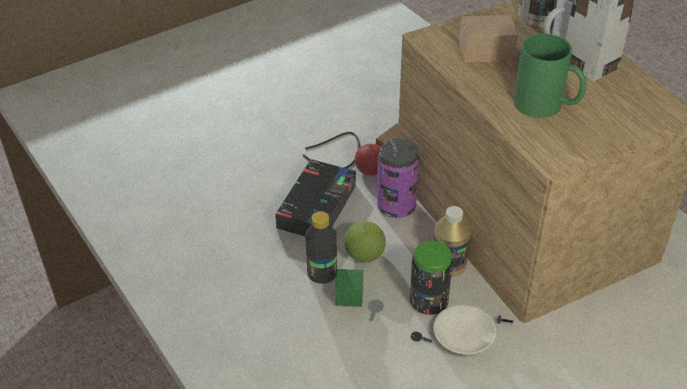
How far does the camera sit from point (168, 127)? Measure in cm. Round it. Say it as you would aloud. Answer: two hundred two centimetres
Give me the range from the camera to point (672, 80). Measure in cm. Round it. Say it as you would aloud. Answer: three hundred forty centimetres
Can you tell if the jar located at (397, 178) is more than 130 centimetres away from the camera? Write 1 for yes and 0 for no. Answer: 1
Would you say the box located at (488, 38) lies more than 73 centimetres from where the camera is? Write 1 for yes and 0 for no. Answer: 1
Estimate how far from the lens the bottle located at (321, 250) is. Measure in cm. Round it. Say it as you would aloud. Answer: one hundred sixty-three centimetres
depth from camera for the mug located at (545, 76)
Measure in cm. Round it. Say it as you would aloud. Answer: one hundred forty-five centimetres
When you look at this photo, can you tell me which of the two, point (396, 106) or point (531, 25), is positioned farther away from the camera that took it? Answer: point (396, 106)
